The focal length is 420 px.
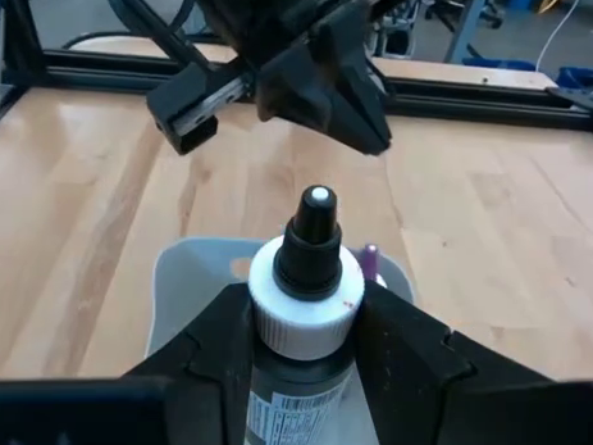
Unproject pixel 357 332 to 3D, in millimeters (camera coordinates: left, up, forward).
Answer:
(-14, -25, 96)

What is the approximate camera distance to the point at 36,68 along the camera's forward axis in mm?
475

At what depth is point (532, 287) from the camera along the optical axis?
13.74 inches

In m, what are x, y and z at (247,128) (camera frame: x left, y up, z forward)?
(0.057, 0.107, 0.474)

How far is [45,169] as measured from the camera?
37.9cm

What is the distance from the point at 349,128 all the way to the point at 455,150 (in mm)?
307

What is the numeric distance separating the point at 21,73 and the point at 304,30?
1.381 ft

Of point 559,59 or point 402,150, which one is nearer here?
point 402,150

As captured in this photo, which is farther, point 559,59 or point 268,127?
point 559,59

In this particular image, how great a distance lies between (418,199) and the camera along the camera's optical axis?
1.368 ft

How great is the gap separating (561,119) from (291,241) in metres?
0.59

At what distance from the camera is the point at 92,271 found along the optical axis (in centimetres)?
30.2

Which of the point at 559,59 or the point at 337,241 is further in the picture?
the point at 559,59

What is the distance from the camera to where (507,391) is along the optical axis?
0.05 m

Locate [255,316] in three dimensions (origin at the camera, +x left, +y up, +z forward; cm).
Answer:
(0.9, -2.1, 9.1)

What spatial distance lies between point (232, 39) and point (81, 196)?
0.723ft

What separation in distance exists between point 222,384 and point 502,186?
17.88 inches

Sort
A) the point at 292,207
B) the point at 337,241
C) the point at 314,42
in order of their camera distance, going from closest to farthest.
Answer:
1. the point at 337,241
2. the point at 314,42
3. the point at 292,207

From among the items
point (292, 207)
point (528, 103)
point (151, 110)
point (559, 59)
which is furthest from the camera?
point (559, 59)

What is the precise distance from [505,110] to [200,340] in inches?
22.56

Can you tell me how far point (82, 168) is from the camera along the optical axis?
38.7cm

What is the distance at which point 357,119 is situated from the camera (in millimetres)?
228

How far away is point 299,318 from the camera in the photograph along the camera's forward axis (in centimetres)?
8.6
